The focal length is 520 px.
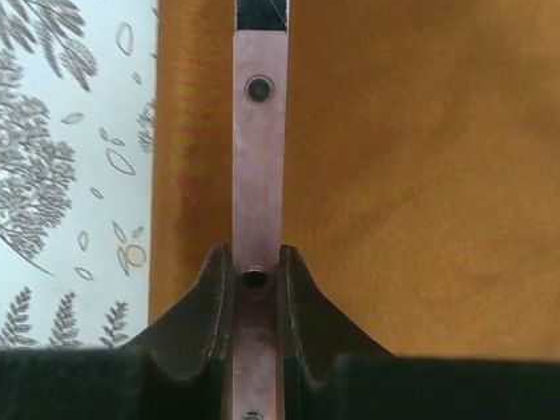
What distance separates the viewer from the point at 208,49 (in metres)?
0.15

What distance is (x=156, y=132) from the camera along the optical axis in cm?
15.8

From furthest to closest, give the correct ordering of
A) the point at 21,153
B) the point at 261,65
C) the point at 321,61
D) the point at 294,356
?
1. the point at 21,153
2. the point at 321,61
3. the point at 261,65
4. the point at 294,356

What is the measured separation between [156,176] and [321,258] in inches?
2.26

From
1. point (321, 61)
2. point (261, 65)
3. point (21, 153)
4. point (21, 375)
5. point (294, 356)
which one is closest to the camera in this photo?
point (21, 375)

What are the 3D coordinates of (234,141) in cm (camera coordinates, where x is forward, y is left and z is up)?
(11.4, 1.0, 1.5)

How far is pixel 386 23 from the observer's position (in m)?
0.14

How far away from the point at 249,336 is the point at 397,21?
0.09m

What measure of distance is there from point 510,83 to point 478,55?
0.038 ft

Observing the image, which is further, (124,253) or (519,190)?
(124,253)

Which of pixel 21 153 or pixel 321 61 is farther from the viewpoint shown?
pixel 21 153

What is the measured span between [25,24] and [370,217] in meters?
0.12

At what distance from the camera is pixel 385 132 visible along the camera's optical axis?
150mm

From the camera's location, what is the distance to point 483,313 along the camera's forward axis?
0.16 m

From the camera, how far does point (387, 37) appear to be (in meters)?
0.14

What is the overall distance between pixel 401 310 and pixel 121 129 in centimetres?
10.5

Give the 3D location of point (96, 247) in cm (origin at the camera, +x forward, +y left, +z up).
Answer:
(17.8, 6.3, -1.3)

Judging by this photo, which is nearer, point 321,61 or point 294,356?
point 294,356

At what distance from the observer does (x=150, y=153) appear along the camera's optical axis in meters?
0.17

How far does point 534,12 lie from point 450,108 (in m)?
0.03

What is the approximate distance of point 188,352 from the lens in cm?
7.7

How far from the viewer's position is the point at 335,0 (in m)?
0.14

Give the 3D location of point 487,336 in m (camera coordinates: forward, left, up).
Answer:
(0.163, -0.064, -0.039)
